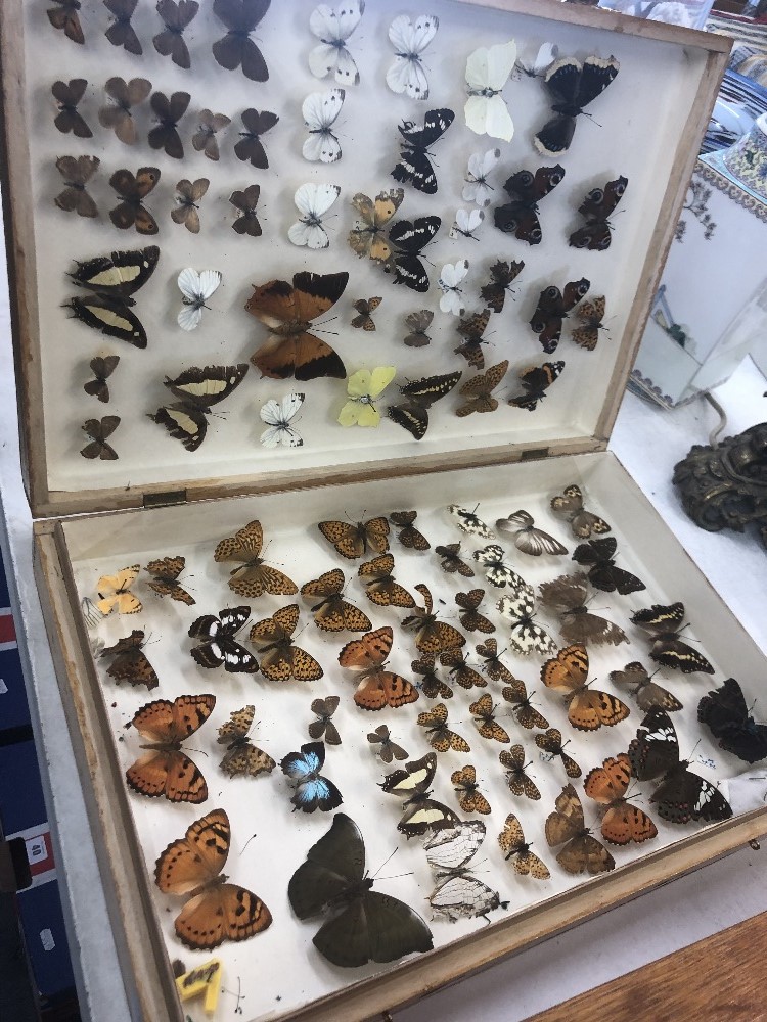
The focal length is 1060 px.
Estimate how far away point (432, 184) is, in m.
0.64
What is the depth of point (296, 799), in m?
0.61
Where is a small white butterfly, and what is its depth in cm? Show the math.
Position in the image: (410, 54)
Edge pixels: (406, 94), (421, 14)
Size in pixels = sqrt((421 - 406)^2 + (94 - 14)^2) = 81 px
Actual size ≈ 4.5 cm
Depth = focal length * actual size / size in pixels = 1060 * 4.5 / 81 = 58.9 cm
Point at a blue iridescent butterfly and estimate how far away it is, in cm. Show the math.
Position in the image: (310, 779)
Edge pixels: (301, 746), (323, 811)
Size in pixels = sqrt((323 - 301)^2 + (811 - 746)^2) = 69 px
Actual size ≈ 4.0 cm
Depth = focal length * actual size / size in pixels = 1060 * 4.0 / 69 = 61.4 cm
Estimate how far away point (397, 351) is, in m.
0.72
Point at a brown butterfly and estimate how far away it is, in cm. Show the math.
Position in the image: (208, 887)
Edge pixels: (188, 828), (226, 939)
Size in pixels = sqrt((226 - 188)^2 + (939 - 828)^2) = 117 px
Actual size ≈ 6.2 cm
Depth = focal length * actual size / size in pixels = 1060 * 6.2 / 117 = 56.2 cm
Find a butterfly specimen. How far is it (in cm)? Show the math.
Position in the image: (352, 902)
Edge pixels: (309, 852), (395, 960)
Size in pixels = sqrt((395 - 309)^2 + (960 - 852)^2) = 138 px
Actual size ≈ 7.4 cm
Depth = focal length * actual size / size in pixels = 1060 * 7.4 / 138 = 56.8 cm
